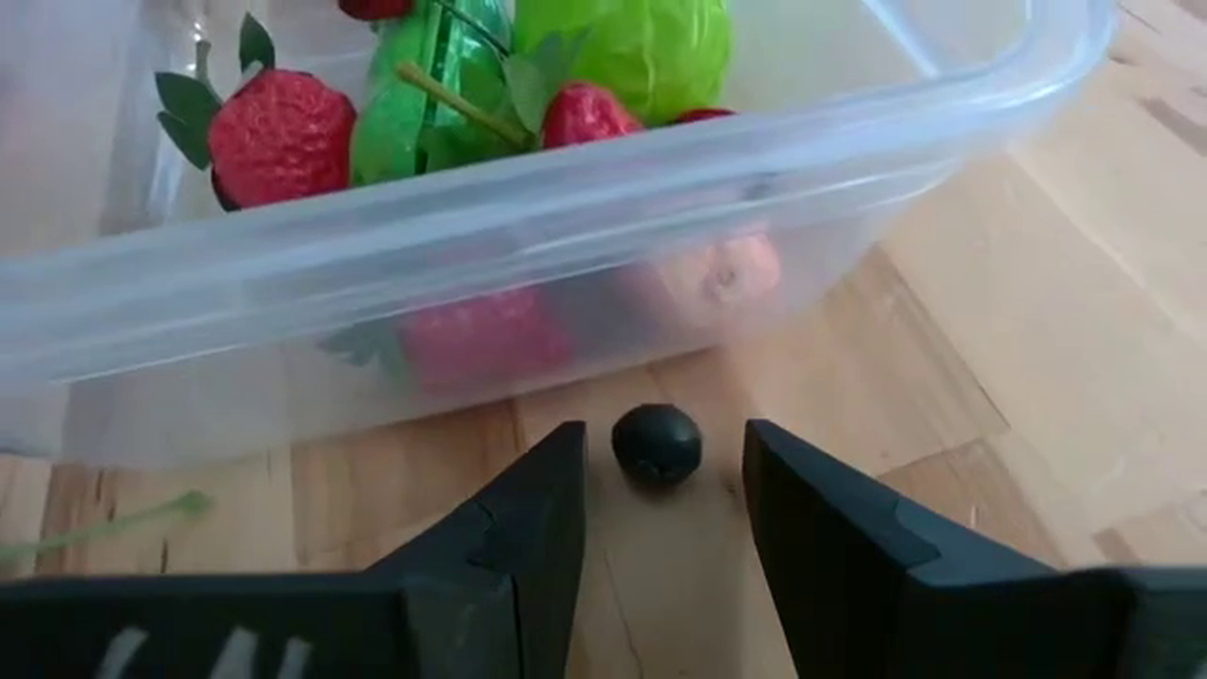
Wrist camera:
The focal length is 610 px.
### What's the range from the camera to the small dark berry?
4.1 inches

### how wide would u say the small dark berry is
0.6 inches

### What's the 3D distance the tupperware @ (793, 140) to the small dark berry @ (657, 447)?
2.2 inches

